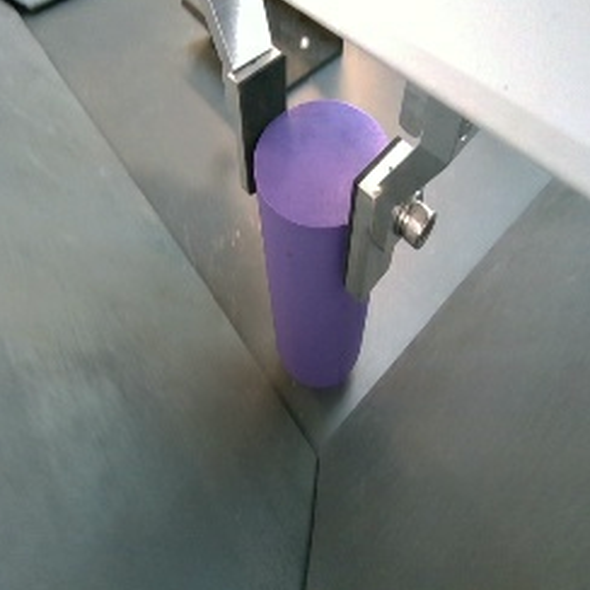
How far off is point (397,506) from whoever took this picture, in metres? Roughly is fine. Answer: 0.14 m
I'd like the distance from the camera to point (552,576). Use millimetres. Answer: 97 mm
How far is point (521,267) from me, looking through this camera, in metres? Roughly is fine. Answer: 0.22 m
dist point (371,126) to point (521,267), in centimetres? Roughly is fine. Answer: 13 cm
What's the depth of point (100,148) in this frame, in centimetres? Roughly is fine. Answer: 30 cm
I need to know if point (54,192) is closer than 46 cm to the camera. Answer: yes
